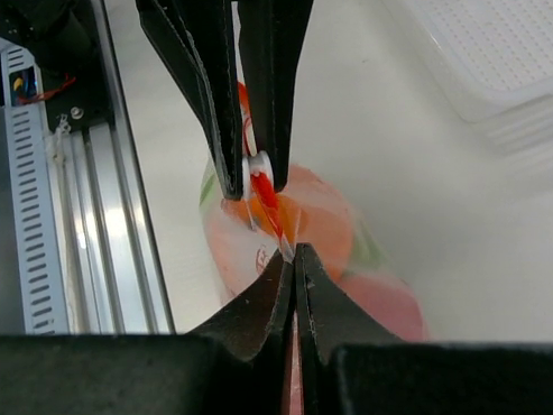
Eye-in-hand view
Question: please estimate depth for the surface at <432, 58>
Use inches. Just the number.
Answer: 17.4

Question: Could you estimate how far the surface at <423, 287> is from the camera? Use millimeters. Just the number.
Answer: 399

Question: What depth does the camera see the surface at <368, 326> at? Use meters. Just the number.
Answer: 0.081

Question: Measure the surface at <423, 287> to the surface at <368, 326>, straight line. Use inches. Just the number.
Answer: 13.5

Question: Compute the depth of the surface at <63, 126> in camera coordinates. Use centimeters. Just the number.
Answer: 48.9

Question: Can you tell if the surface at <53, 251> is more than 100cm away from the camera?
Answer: No.

